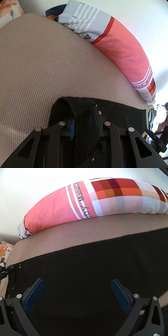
**camera to the beige mattress at pixel (78, 235) distance pls
I need it in mm. A rough figure will do.**
Approximately 260 millimeters.

**Which of the surface at (52, 199) and the surface at (56, 282) is at the front, depth-wise?**
It's the surface at (56, 282).

**At what distance from the camera does the surface at (71, 269) appear (mm)? A rough figure will do.**
Approximately 191 millimeters.

**Tell me the distance from the viewpoint to the surface at (24, 209). I need it in mm. A rough figure will do.**
319 millimeters from the camera.

**Where along the depth axis is the surface at (18, 227), counting from the camera (mm)? A rough figure will do.**
Roughly 381 millimeters.

